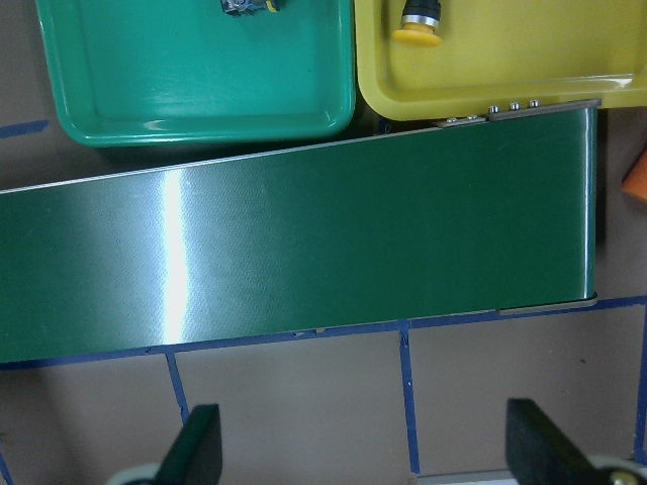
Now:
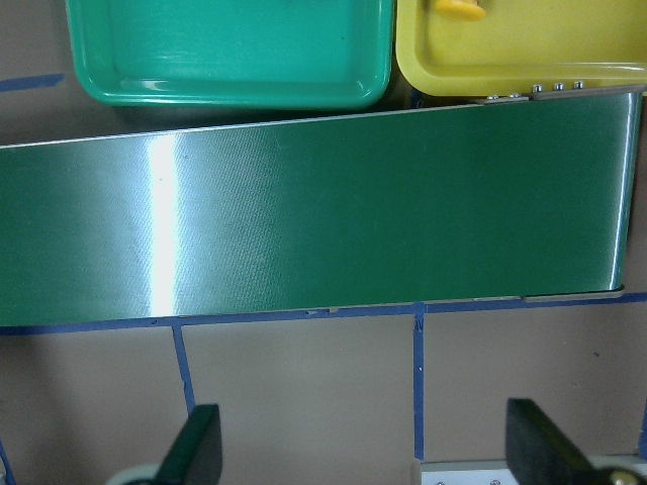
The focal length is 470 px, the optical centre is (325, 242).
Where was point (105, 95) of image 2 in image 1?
[88, 138]
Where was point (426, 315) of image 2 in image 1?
[410, 331]
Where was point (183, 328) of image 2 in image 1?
[176, 355]
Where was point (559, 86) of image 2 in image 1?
[515, 106]
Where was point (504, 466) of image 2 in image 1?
[501, 476]
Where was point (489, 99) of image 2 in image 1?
[449, 122]
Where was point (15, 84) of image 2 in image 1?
[4, 132]
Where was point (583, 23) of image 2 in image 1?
[540, 42]
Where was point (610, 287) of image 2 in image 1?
[584, 296]
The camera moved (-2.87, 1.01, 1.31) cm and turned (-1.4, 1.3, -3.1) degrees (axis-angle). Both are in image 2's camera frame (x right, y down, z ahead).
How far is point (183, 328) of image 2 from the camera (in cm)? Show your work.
In image 1: (176, 355)
Lens distortion: small
With the camera's turn undone = (176, 355) rotated by (1.4, -1.3, 3.1) degrees = (159, 335)
Shift in x = 159 - 183 = -24 px
Pixels from centre = 159 - 325 = -166 px
Depth = (focal length × move right - pixels from centre × move ahead) / shift = (470 × (-2.87) - (-166) × 1.31) / (-24) = (-1348.9 - (-217.46)) / (-24) = -1131.44 / (-24) = 47.1 cm
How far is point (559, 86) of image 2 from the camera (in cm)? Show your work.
In image 1: (515, 106)
Lens distortion: small
With the camera's turn undone = (515, 106) rotated by (1.4, -1.3, 3.1) degrees = (511, 105)
Shift in x = 511 - 559 = -48 px
Pixels from centre = 511 - 325 = 186 px
Depth = (focal length × move right - pixels from centre × move ahead) / shift = (470 × (-2.87) - 186 × 1.31) / (-48) = (-1348.9 - 243.66) / (-48) = -1592.56 / (-48) = 33.2 cm
